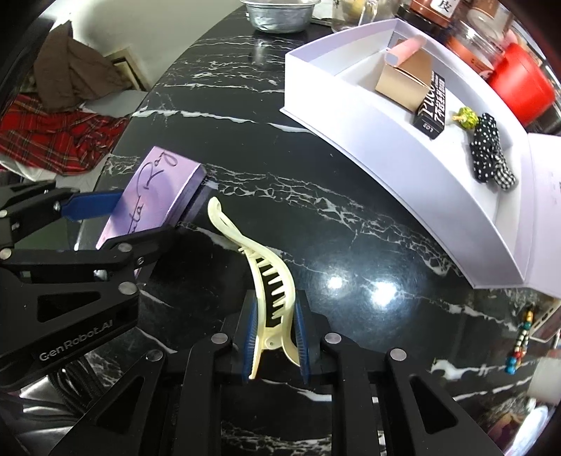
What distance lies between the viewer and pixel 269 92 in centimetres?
15.9

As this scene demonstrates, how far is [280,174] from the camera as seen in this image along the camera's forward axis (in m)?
0.14

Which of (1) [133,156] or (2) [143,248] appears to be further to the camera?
(1) [133,156]

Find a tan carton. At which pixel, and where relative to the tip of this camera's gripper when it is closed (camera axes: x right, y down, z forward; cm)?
(406,82), offset (10.9, -16.9, -0.8)

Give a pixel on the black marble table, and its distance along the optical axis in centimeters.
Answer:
(315, 210), 13.9 centimeters

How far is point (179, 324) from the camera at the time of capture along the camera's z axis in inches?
4.99

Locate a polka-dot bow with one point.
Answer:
(489, 154)

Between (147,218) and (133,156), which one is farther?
(133,156)

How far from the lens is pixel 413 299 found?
127mm

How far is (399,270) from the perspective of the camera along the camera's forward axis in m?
0.13

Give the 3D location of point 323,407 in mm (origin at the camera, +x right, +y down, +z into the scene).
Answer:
(33, 117, 115)

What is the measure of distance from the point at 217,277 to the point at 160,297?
0.04m

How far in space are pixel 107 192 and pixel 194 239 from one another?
0.08 m

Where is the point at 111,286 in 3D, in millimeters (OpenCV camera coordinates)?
(-60, 17, 60)

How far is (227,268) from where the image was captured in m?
0.13

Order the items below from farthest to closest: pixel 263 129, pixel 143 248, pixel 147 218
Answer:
pixel 263 129, pixel 147 218, pixel 143 248

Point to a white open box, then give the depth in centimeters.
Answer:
(350,116), 11.0 centimeters

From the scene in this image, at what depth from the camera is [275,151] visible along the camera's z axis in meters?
0.15

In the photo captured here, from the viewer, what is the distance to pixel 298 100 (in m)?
0.13

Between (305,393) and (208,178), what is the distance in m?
0.16

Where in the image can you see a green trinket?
(466,117)

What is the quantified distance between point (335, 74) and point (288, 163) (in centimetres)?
11.3

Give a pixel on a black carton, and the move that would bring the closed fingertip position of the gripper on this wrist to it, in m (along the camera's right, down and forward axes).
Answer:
(429,112), offset (0.133, -0.148, 0.000)
